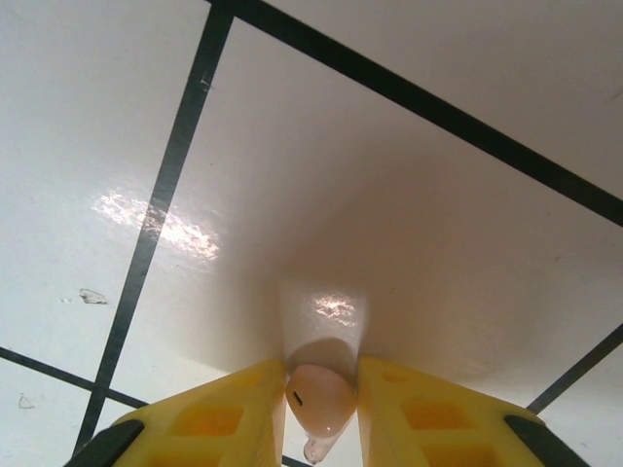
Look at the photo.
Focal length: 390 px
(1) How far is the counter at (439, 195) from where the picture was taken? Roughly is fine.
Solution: 71 millimeters
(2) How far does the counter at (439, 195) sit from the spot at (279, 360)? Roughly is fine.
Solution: 54 millimeters
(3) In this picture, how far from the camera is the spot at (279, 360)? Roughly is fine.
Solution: 93 millimeters
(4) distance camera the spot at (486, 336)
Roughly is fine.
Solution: 85 millimeters
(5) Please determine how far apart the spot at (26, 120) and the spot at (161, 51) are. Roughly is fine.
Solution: 30 millimeters
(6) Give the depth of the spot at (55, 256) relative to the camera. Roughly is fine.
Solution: 84 millimeters
